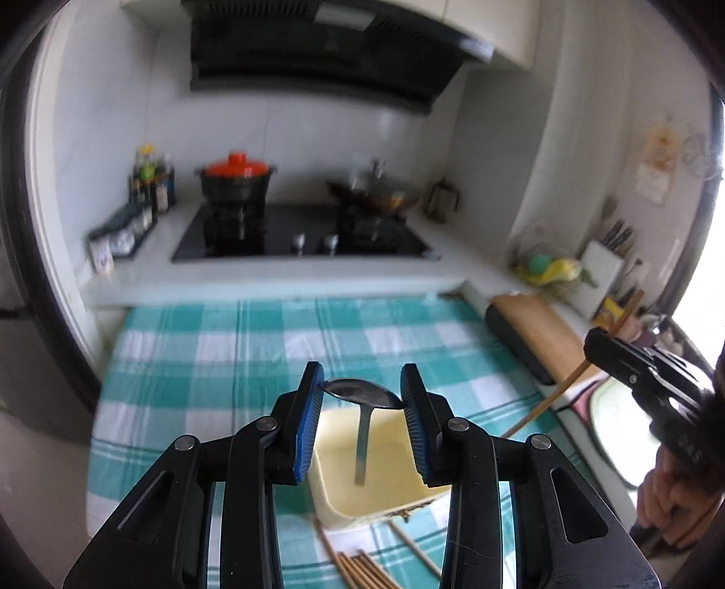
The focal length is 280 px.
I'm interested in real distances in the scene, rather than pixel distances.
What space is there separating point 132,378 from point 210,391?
0.16m

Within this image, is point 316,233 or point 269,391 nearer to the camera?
point 269,391

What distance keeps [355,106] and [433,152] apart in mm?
409

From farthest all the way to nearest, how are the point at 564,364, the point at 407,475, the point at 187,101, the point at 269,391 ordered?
1. the point at 187,101
2. the point at 564,364
3. the point at 269,391
4. the point at 407,475

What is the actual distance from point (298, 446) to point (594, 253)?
1028 millimetres

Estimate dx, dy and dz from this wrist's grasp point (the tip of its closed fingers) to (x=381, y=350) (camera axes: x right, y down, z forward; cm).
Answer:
(4.4, 6.6, 42.9)

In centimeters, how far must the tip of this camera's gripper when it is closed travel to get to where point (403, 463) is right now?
31.7

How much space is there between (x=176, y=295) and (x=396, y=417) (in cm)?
51.5

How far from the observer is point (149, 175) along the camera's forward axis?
2.180 ft

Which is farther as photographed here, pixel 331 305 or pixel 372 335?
pixel 331 305

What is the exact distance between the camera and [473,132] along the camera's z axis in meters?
0.93

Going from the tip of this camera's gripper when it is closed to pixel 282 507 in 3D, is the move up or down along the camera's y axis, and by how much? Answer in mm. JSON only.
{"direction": "down", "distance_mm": 236}

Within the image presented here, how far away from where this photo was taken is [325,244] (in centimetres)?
73.9

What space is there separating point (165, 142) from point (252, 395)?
0.96 metres

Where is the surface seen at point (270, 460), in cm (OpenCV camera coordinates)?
(-2.5, 4.4, 6.5)

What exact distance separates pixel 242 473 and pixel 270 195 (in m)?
1.10

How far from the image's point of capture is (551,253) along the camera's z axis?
75.9 cm

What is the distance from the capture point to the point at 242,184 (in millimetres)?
653

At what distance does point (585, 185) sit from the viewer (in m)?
0.67

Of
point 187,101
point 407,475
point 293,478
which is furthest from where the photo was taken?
point 187,101

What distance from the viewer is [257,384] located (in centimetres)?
43.3

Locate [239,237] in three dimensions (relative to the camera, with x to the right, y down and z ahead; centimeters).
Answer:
(-33.1, -17.2, 70.9)

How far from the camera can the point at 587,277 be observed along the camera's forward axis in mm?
717

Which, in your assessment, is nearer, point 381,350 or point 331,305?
point 381,350

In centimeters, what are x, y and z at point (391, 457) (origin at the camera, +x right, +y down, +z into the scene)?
(4.6, 23.4, 36.8)

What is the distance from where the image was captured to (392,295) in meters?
0.71

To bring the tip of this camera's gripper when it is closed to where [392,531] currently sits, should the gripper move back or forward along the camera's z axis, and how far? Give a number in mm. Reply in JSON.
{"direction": "forward", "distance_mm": 147}
